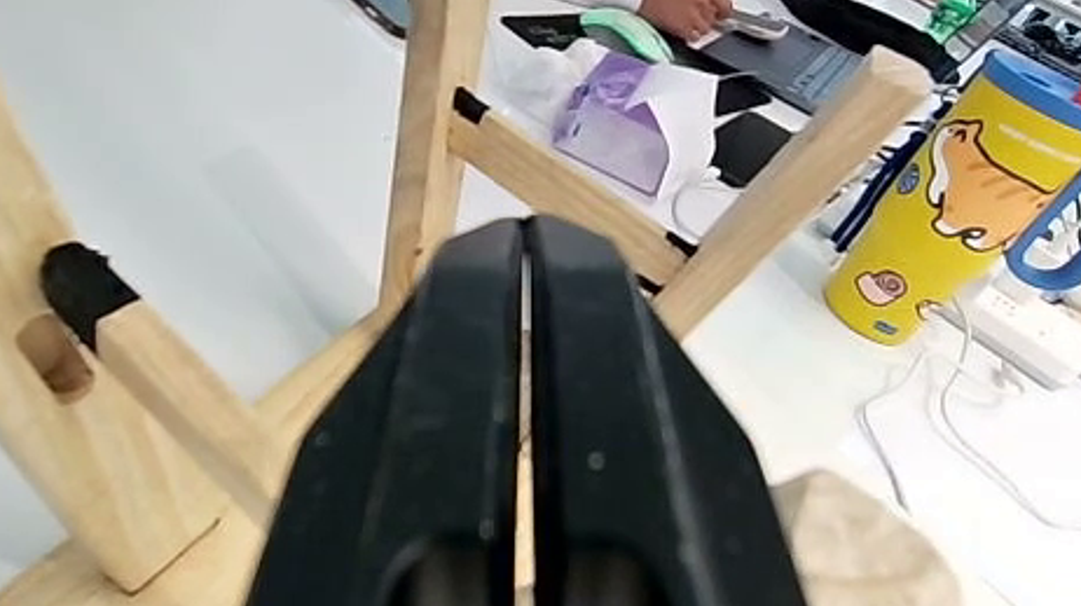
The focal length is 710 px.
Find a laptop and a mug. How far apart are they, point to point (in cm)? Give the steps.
Laptop: pixel (803, 69), depth ≈ 100.7 cm
Mug: pixel (1011, 157), depth ≈ 43.4 cm
Offset in the image plane ≈ 20.6 cm
Depth offset = 100.7 - 43.4 = 57.3 cm
Total distance = √(offset in the image plane² + depth offset²) = √(20.6² + 57.3²) = 60.9 cm
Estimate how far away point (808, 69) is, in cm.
101.3
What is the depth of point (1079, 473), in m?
0.485
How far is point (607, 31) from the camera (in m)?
0.856
